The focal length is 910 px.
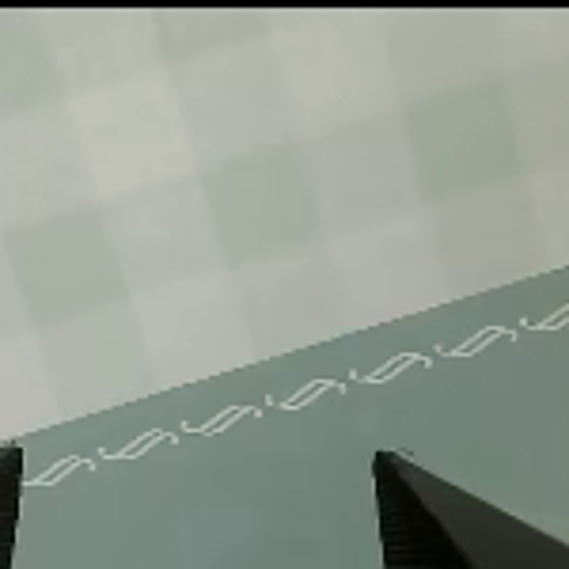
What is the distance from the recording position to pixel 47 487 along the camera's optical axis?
1.172ft

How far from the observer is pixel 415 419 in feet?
1.21

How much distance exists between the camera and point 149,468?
0.36 meters

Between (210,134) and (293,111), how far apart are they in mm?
32

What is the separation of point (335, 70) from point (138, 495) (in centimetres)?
18.2

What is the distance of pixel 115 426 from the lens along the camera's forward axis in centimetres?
35.6

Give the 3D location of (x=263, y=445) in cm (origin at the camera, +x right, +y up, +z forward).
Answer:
(-0.8, -6.5, 36.4)

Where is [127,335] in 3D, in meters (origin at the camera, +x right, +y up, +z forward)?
(-0.061, -0.020, 0.351)

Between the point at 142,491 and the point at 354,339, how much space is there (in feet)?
0.34

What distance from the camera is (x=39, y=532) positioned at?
1.181 feet

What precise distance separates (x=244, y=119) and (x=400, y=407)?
0.422 ft

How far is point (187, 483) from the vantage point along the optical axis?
36.3 centimetres

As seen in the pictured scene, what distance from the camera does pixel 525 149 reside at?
0.36 meters

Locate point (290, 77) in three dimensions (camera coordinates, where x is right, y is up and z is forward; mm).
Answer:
(2, 76, 342)

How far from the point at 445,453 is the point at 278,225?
115 mm

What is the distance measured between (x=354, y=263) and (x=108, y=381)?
0.349 ft

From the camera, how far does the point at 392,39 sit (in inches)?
13.55

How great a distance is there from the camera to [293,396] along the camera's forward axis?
0.36 m
